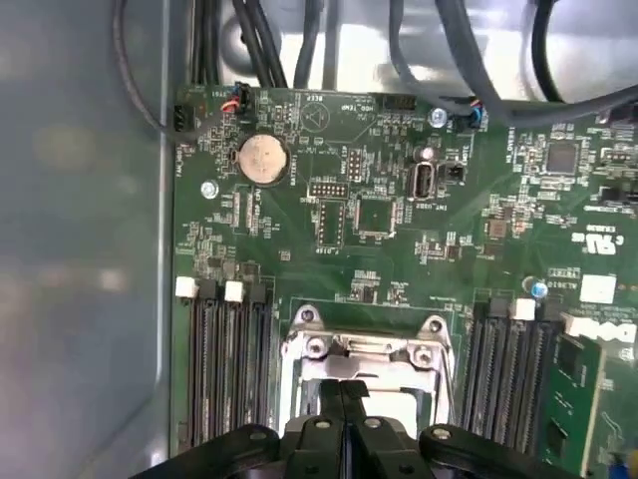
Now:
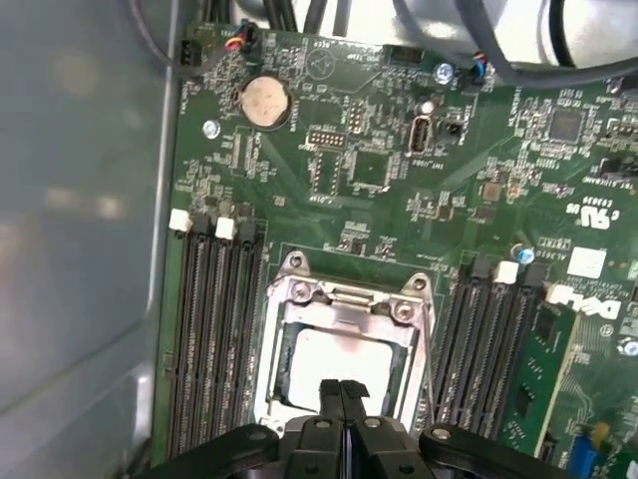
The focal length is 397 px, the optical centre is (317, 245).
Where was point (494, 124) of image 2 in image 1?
[493, 162]
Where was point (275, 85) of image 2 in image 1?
[272, 142]
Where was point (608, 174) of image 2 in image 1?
[608, 201]
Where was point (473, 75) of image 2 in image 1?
[469, 119]
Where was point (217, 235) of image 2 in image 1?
[226, 299]
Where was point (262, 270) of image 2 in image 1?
[273, 328]
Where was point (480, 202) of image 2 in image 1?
[487, 239]
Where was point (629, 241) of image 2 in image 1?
[636, 264]
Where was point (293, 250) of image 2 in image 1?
[304, 305]
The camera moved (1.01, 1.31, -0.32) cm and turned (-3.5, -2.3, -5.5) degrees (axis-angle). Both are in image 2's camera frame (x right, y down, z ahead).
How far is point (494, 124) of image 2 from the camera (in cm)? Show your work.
In image 1: (493, 162)
Lens distortion: small
With the camera's turn undone = (493, 162) rotated by (3.5, 2.3, 5.5) degrees = (524, 153)
Shift in x = 524 - 494 = 30 px
Pixels from centre = 524 - 317 = 207 px
Depth = (focal length · move right - pixels from centre · move ahead) / shift = (397 · 1.01 - 207 · (-0.32)) / 30 = (400.97 - (-66.24)) / 30 = 467.21 / 30 = 15.6 cm
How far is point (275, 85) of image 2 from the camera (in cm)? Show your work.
In image 1: (272, 142)
Lens distortion: small
With the camera's turn undone = (272, 142) rotated by (3.5, 2.3, 5.5) degrees = (299, 113)
Shift in y = 113 - 85 = 28 px
Pixels from centre = 113 - 245 = -132 px
Depth = (focal length · move down - pixels from centre · move ahead) / shift = (397 · 1.31 - (-132) · (-0.32)) / 28 = (520.07 - 42.24) / 28 = 477.83 / 28 = 17.1 cm
